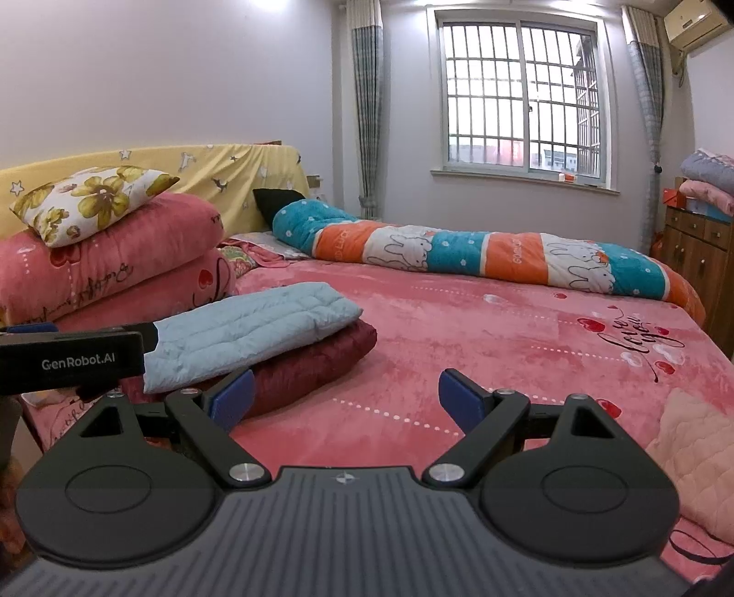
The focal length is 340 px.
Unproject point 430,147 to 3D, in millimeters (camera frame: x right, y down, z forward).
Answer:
(502, -1199, 2346)

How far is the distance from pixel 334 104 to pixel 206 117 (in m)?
1.27

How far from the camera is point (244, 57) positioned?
1.53 meters

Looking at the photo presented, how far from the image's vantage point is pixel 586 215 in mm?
1972

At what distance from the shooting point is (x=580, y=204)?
1.97 metres

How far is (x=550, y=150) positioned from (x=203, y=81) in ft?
7.61

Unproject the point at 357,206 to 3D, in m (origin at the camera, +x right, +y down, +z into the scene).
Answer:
(-0.054, -0.798, 2.640)

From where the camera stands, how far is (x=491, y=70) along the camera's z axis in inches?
80.31

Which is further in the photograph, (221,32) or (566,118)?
(566,118)

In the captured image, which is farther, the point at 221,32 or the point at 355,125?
the point at 355,125

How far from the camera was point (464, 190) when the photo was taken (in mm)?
2338

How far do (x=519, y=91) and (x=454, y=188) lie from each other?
0.96m

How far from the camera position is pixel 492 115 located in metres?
2.17

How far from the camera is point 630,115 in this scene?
157.2cm

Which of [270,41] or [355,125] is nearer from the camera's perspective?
[270,41]

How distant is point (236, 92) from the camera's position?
1583 mm

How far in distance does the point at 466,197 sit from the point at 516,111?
0.81 metres

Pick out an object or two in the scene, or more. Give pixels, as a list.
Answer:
- wooden dresser [697,257]
- pink bed [482,349]
- pale pink quilted cloth [697,454]
- folded light blue quilted garment [248,330]
